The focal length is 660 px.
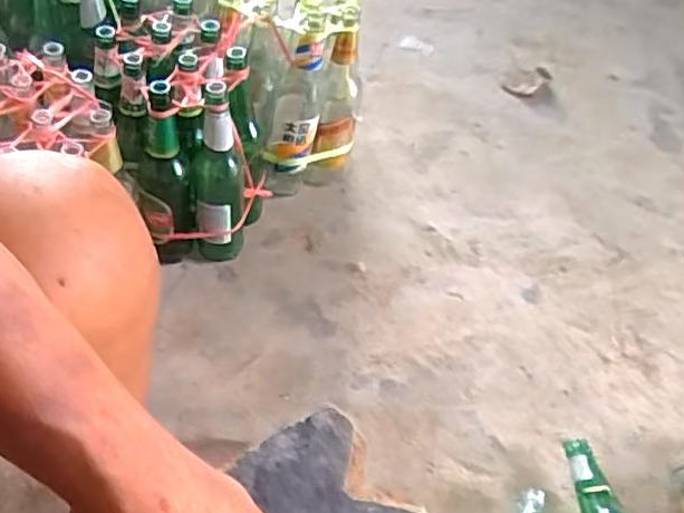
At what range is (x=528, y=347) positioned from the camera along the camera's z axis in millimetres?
991

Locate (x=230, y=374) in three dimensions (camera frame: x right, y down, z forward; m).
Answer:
(-0.148, 0.156, 0.846)

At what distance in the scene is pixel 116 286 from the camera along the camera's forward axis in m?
0.31

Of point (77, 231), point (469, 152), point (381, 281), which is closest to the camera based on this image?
point (77, 231)

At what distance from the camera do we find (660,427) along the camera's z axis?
96.3 centimetres

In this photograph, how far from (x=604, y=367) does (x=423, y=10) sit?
88.1cm

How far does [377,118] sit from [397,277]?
0.36 metres

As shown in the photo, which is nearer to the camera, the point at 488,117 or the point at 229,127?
the point at 229,127

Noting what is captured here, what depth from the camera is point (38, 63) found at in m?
0.76

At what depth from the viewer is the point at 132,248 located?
32.1 centimetres

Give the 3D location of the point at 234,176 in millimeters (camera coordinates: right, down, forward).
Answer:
(-142, -101, 855)

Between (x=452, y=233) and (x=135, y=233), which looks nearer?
(x=135, y=233)

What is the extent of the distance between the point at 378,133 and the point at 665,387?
1.939 ft

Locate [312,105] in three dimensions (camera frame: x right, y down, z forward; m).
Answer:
(-0.048, -0.201, 0.937)

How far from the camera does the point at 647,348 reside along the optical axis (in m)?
1.05

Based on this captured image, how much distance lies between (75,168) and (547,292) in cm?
87.4

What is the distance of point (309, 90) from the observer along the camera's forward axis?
93.7 cm

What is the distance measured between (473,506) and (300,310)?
0.33 metres

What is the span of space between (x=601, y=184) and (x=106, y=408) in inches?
46.58

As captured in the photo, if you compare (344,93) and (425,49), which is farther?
(425,49)

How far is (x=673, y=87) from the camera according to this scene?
152.7cm

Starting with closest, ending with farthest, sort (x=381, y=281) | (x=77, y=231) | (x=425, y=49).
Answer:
(x=77, y=231)
(x=381, y=281)
(x=425, y=49)

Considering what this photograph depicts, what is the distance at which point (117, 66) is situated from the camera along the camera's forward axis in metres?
0.80
